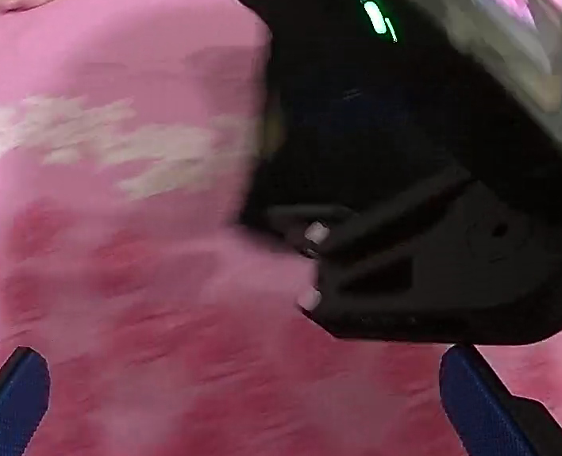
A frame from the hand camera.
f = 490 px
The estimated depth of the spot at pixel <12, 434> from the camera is 8.6 cm.
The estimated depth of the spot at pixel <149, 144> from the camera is 28.1 cm.
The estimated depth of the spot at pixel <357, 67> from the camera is 7.1 cm.
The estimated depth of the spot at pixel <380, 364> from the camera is 20.8 cm.
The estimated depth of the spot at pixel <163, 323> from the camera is 21.7 cm.
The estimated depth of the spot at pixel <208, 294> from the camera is 22.7 cm.
